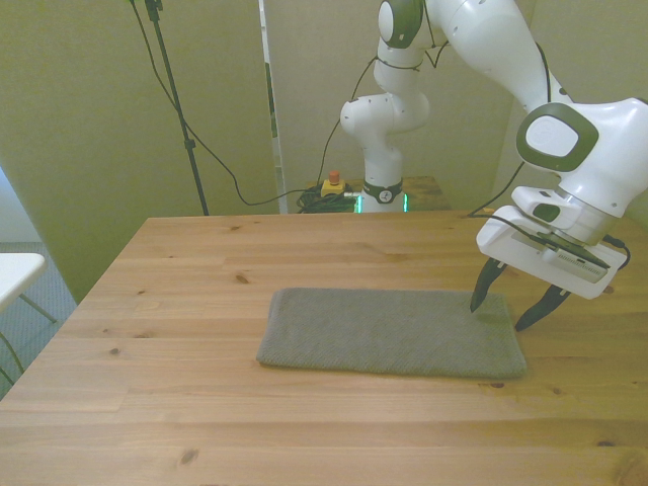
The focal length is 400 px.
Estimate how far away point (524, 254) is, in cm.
57.2
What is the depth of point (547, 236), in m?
0.557
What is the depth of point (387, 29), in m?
0.769
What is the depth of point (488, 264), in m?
0.610
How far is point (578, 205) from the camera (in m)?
0.518
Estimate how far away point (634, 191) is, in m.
0.499
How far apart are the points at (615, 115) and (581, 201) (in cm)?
11.1
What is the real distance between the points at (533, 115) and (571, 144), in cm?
7.2
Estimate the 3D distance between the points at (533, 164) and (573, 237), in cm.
11.7
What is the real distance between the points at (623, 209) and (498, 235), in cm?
15.0
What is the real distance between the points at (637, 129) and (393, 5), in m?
0.470
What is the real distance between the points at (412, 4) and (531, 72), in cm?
24.3
